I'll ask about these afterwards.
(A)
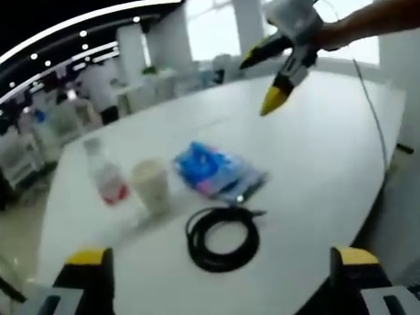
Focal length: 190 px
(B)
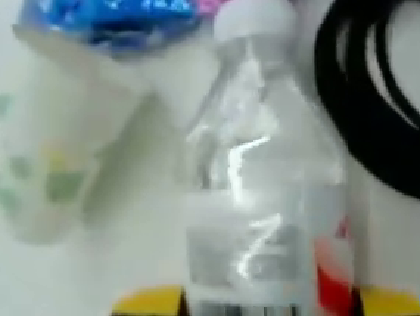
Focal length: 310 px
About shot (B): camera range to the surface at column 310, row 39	5 inches
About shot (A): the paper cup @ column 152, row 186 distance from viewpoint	12 inches
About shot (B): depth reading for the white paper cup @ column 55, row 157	4 inches
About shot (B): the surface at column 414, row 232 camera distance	4 inches
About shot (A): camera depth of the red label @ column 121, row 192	11 inches
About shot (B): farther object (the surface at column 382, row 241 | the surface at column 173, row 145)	the surface at column 173, row 145
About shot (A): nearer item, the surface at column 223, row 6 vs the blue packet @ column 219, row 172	the blue packet @ column 219, row 172
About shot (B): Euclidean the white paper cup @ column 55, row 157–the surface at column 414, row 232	6 inches
